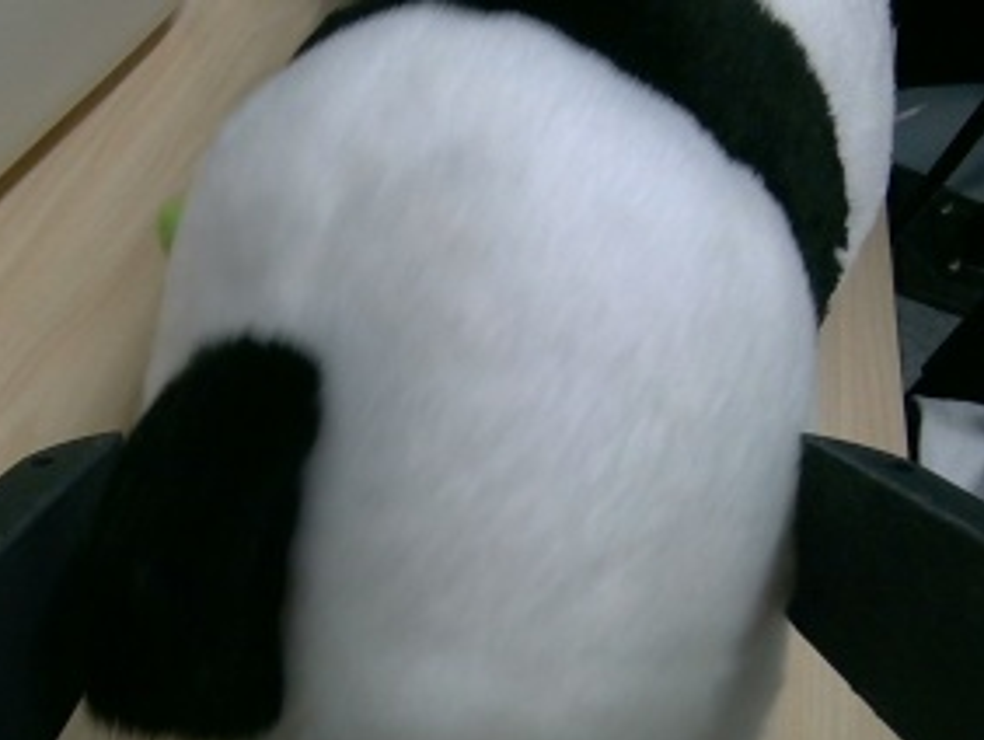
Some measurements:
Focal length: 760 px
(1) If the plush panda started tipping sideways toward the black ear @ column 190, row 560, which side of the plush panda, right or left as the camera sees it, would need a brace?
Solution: Left.
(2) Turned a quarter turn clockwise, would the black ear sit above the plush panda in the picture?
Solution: Yes.
